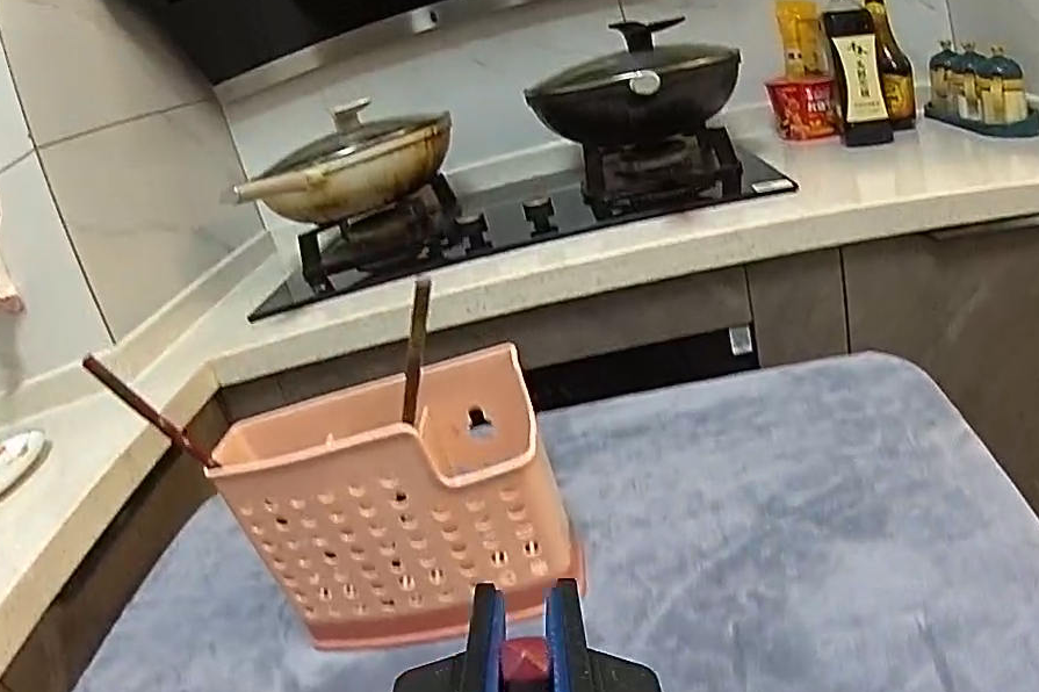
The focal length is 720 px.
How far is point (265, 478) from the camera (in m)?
0.37
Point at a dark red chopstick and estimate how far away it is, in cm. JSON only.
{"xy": [152, 417], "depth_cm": 36.2}
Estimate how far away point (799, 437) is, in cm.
49.1
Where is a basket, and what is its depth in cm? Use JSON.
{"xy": [379, 521], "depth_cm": 38.6}
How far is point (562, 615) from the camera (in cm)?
11.1
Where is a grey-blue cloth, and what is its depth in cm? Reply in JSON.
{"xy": [829, 574], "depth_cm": 37.3}
